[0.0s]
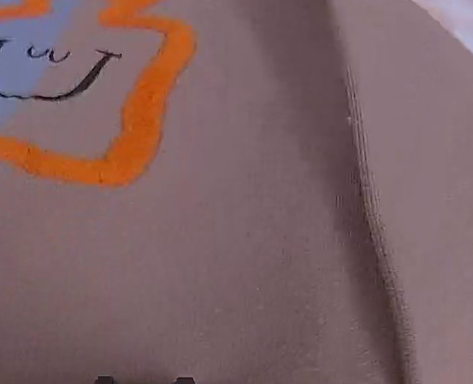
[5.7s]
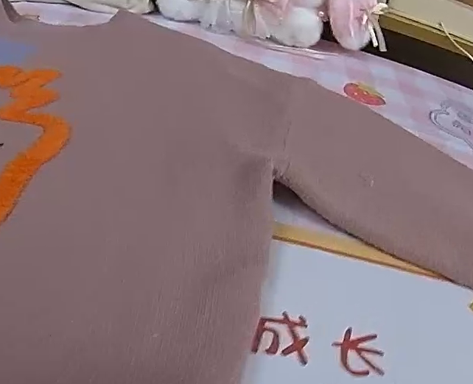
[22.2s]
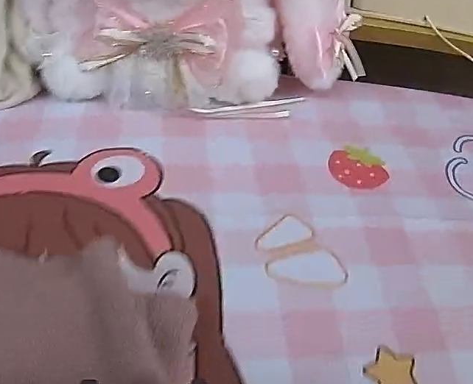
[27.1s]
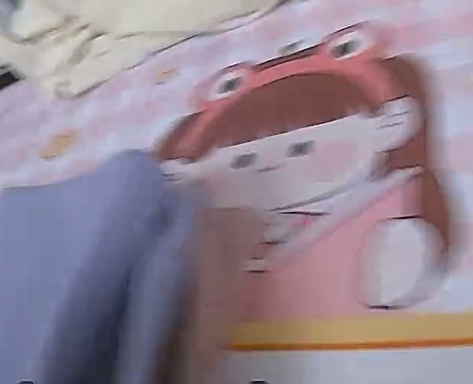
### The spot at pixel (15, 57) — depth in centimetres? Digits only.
55.7

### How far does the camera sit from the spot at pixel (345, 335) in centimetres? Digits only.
22.3

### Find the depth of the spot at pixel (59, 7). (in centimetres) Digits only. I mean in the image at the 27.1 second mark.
51.5

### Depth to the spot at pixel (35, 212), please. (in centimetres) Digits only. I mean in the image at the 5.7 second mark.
25.7

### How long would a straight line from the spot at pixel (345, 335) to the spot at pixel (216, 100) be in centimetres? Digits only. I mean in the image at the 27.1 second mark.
21.2

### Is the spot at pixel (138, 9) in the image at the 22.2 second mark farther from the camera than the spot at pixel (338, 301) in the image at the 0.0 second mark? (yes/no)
yes

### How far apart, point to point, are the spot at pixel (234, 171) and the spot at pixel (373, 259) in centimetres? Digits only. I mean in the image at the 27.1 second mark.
11.4

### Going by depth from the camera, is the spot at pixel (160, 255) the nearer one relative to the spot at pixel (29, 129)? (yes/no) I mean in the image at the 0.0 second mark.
yes

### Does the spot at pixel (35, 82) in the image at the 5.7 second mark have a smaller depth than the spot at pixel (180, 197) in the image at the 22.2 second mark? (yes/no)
no

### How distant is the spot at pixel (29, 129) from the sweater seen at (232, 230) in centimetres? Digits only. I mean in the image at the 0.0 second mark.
10.0

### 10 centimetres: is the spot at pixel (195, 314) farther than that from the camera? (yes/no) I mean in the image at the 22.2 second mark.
yes

